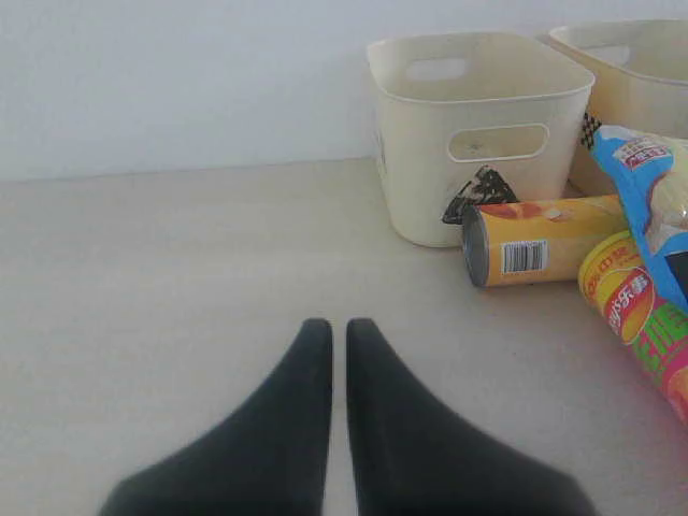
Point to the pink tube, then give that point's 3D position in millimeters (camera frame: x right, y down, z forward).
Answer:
(640, 312), at (181, 48, 325)

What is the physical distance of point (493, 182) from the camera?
17.79 inches

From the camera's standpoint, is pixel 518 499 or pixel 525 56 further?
pixel 525 56

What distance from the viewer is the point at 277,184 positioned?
642mm

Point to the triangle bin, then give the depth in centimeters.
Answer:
[473, 130], 42.3 centimeters

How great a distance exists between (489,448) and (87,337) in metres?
0.42

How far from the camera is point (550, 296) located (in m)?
0.44

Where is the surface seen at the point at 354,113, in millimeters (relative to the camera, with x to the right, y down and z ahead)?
(15, -152, 667)

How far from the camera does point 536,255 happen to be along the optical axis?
1.335ft

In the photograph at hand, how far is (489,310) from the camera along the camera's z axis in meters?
0.42

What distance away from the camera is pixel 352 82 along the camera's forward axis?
645 millimetres

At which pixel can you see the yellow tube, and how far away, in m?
(544, 241), 0.404 m

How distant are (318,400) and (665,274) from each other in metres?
0.27

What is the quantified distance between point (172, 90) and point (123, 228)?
177 millimetres

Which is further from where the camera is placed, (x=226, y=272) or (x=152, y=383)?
(x=226, y=272)

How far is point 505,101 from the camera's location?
1.331ft

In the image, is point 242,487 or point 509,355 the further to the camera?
point 509,355

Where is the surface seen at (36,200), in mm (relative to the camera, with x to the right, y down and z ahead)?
(-363, -39, 634)

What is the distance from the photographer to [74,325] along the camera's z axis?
0.43m

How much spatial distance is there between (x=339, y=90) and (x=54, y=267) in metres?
0.37
